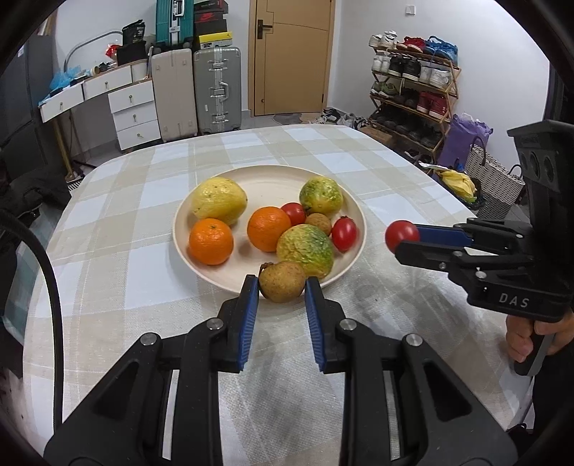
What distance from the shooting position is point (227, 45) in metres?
1.134

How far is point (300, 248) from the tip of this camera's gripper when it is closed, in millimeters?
35

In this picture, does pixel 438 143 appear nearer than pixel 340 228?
No

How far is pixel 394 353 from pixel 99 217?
344mm

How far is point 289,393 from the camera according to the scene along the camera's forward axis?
0.382 ft

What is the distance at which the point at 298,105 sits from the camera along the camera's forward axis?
85.82 inches

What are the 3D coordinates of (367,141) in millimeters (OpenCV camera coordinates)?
(204, -201, 471)

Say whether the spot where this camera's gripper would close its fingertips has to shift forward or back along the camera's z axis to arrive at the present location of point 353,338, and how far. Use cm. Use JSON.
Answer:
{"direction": "back", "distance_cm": 6.2}

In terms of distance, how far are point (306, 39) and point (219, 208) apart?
2.441m

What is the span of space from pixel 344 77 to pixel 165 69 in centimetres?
181.9

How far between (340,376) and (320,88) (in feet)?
8.649

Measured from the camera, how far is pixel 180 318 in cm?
15.2

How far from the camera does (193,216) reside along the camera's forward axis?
22.3 centimetres

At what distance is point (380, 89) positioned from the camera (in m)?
1.292

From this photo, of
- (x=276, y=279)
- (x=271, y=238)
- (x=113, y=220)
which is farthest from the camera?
(x=113, y=220)

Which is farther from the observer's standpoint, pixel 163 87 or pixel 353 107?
pixel 353 107

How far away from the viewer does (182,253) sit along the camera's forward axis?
172 mm

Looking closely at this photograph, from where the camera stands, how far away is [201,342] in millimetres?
65

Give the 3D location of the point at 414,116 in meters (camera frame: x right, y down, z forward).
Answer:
(0.979, -0.807, 1.269)

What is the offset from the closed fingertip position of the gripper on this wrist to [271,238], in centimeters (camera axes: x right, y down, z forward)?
(-0.8, -2.4, 5.4)

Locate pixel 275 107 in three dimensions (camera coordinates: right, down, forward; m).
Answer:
(-0.064, -1.258, 2.099)

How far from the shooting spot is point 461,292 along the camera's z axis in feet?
0.570

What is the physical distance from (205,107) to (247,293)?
159.8 cm

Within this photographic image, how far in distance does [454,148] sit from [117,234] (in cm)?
143.3

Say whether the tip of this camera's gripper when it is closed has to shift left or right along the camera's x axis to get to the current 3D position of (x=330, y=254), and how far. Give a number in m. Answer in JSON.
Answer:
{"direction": "right", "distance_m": 0.037}

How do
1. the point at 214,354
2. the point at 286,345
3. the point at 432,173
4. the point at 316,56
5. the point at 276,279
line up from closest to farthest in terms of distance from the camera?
the point at 214,354, the point at 276,279, the point at 286,345, the point at 432,173, the point at 316,56

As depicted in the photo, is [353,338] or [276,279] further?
[276,279]
